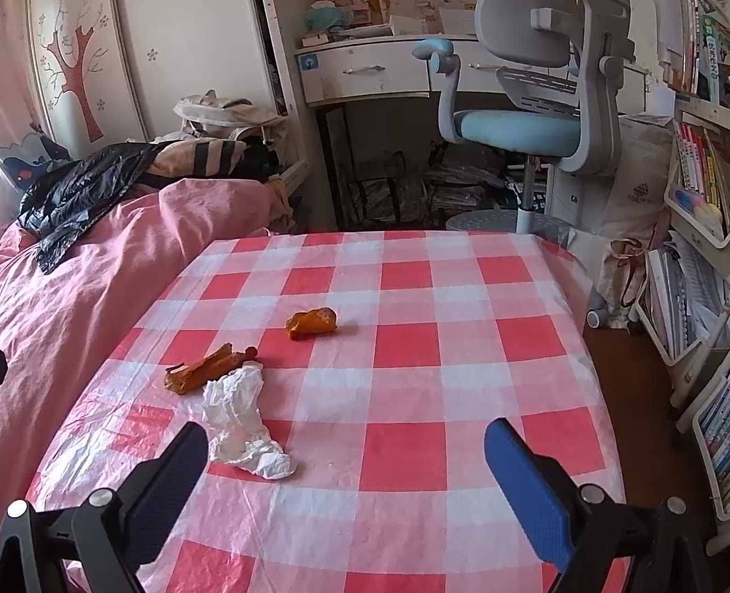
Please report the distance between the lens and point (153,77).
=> 91.7 cm
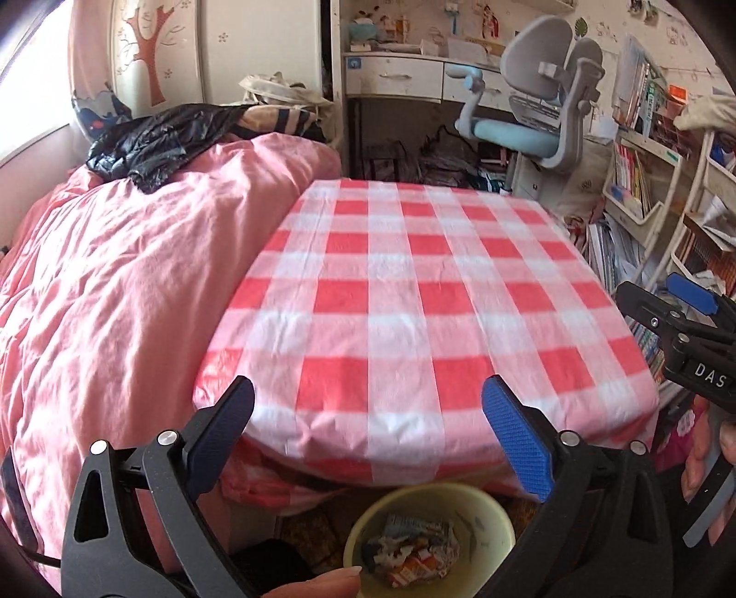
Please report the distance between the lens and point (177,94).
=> 84.6 cm
